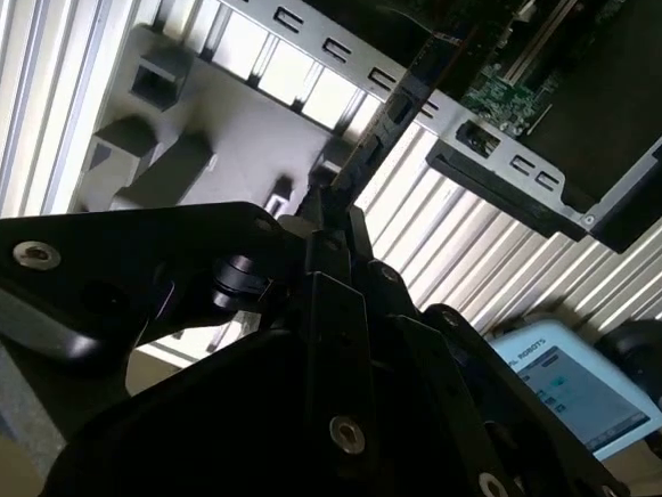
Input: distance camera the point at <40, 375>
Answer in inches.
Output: Depth: 2.5 in.
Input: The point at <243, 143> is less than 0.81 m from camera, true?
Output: Yep.
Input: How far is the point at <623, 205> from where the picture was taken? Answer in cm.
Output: About 21.8 cm from the camera.
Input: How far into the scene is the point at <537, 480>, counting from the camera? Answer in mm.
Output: It's roughly 83 mm from the lens.
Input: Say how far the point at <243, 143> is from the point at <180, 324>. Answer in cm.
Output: Approximately 29.4 cm.
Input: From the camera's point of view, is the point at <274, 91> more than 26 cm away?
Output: Yep.
